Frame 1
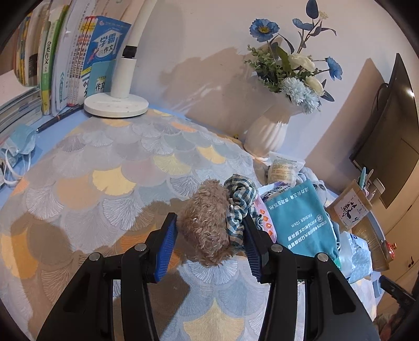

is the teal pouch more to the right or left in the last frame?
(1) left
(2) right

(2)

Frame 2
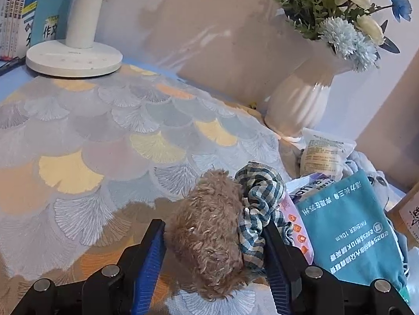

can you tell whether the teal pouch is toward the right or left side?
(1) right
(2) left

(1)

